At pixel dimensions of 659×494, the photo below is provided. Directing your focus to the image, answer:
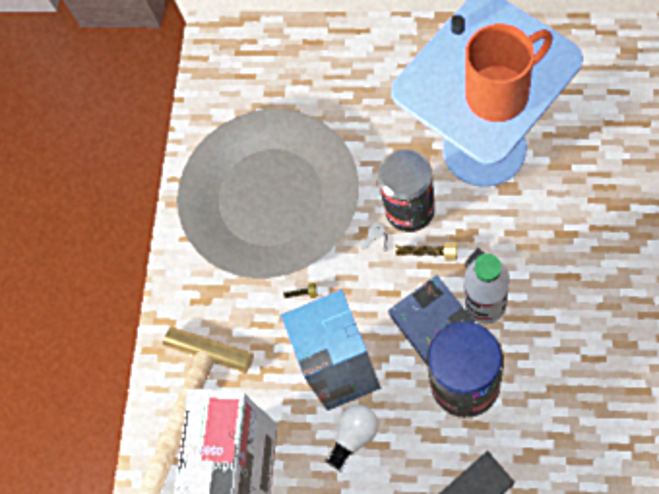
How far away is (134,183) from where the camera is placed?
7.761 ft

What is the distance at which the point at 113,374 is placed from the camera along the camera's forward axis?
87.16 inches

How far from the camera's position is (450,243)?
1.249 metres

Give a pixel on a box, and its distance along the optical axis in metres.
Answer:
(427,314), 1.217 metres

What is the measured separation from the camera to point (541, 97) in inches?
43.32

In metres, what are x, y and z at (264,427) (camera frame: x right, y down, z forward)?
(-0.073, 0.203, 1.146)

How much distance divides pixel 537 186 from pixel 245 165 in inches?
15.40

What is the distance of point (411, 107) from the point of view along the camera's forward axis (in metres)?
1.117

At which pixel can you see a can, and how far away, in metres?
(407, 190), 1.172 metres

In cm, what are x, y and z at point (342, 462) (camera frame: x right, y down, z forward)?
(1.5, 24.8, 116.9)

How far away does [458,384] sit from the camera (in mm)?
1069

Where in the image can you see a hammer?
(167, 448)

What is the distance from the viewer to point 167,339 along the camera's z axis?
1252 millimetres

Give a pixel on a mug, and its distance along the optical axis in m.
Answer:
(501, 62), 1.108 m

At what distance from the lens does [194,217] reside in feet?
4.306

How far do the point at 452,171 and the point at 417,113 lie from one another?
202 millimetres
